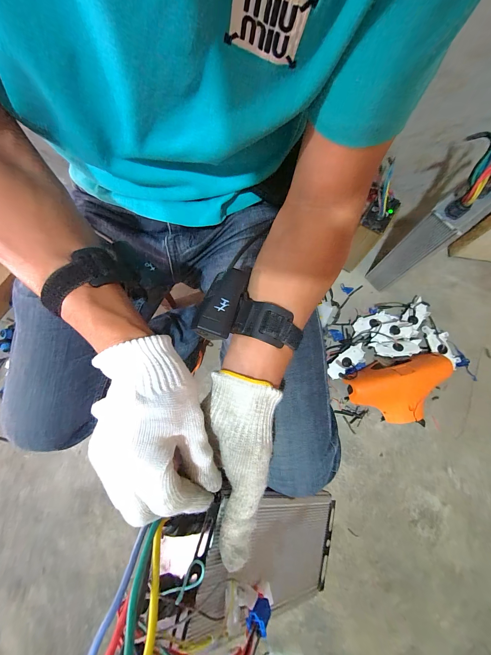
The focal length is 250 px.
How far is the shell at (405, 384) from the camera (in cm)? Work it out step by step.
Edge pixels: (348, 397), (452, 373)
Real span ≈ 30.6 cm
Apparent span = √((452 − 348)² + (397 − 373)²) = 107 px
Depth = focal length × real span ÷ apparent span = 250 × 30.6 ÷ 107 = 71.5 cm
